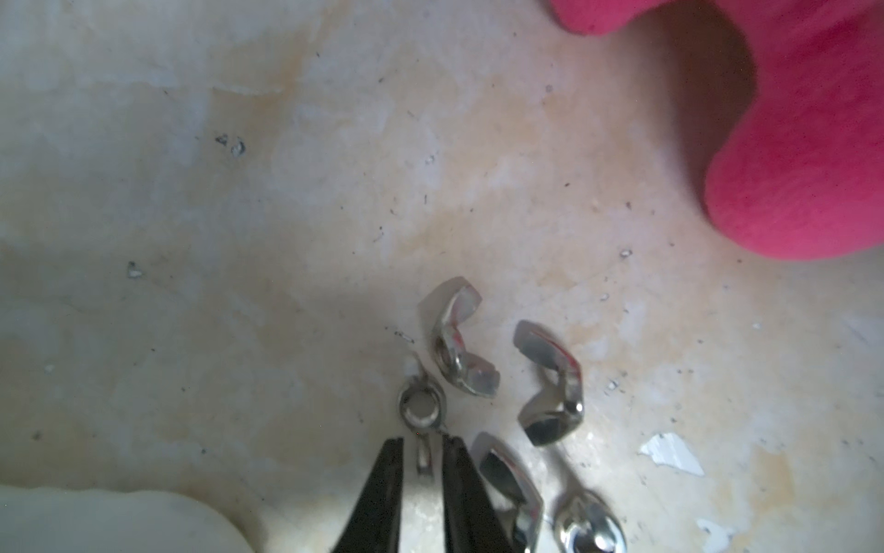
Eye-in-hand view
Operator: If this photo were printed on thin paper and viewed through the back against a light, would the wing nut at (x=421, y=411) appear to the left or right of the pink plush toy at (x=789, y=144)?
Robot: right
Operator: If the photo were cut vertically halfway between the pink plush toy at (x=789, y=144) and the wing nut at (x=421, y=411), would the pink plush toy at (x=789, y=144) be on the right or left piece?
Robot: right
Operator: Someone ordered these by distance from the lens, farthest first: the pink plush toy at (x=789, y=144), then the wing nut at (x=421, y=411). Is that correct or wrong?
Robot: wrong
